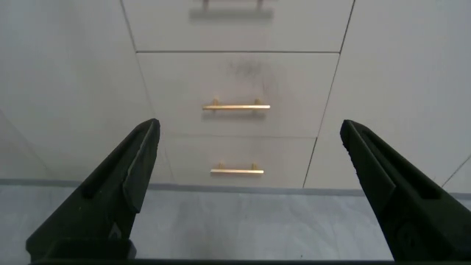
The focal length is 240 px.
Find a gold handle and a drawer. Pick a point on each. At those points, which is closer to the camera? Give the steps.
Gold handle: at (215, 107), depth ~ 55.9 cm
Drawer: at (291, 25), depth ~ 44.2 cm
Comparison: 44.2 < 55.9
Answer: drawer
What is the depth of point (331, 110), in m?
0.58
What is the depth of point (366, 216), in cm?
78.3
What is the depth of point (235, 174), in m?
0.77
